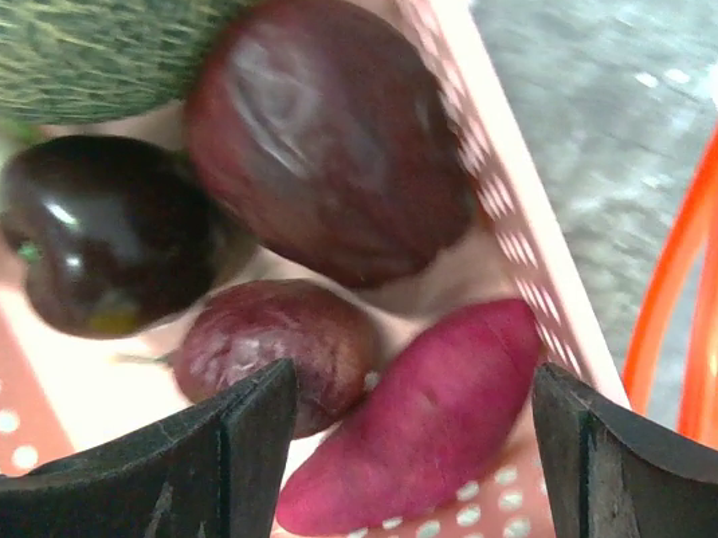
what is distance of the pink perforated plastic basket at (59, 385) to the camera
1) 3.9 inches
2) 8.4 inches
3) 18.2 inches
4) 1.8 inches
2
